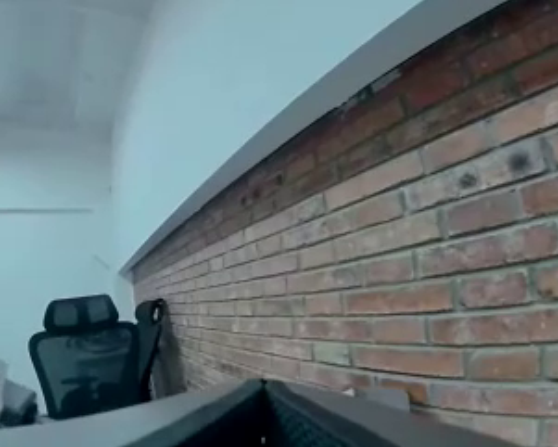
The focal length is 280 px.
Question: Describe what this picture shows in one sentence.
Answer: A wide-angle view of a room shows a brick wall with a pale, smooth wall above it, a black mesh office chair at the left, and part of the gripper at the bottom edge.

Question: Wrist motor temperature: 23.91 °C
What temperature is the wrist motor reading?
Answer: The wrist motor reads 23.91 °C.

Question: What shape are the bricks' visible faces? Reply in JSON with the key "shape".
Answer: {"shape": "rectangular"}

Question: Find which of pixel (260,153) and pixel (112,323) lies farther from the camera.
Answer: pixel (112,323)

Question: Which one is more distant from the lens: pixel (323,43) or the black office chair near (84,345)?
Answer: the black office chair near (84,345)

